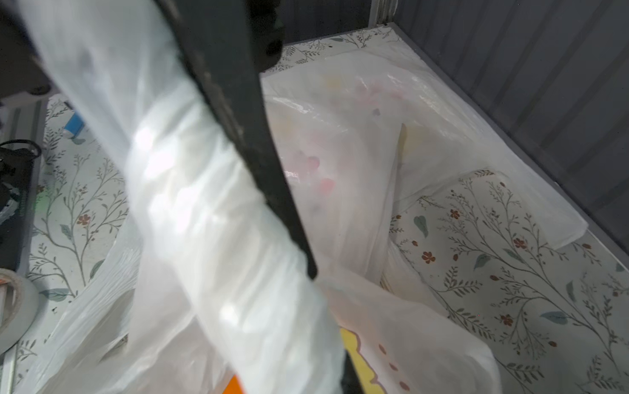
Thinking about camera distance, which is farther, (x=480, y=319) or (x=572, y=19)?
(x=572, y=19)

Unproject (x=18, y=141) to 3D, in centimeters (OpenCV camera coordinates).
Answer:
(-44.9, -7.8, 45.9)

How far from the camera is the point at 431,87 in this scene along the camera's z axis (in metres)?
0.496

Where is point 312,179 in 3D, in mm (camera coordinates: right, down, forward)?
(-3, -25, 428)

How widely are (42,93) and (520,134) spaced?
0.605 metres

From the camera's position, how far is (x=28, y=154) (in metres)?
0.449

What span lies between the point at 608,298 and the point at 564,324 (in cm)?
7.5

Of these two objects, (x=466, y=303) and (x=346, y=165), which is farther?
(x=346, y=165)

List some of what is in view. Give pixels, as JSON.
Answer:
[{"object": "like strip", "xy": [206, 217]}]

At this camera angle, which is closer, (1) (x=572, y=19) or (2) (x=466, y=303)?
(2) (x=466, y=303)

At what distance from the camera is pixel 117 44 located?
0.046 m

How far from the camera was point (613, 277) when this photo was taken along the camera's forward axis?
1.125ft

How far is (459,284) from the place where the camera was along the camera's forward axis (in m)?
0.342

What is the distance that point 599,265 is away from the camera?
0.351 meters

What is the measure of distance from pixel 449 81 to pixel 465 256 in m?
0.382

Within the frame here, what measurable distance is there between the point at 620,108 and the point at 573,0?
0.148m

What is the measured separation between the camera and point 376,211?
38.8 centimetres

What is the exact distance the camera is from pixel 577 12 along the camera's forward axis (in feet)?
1.217
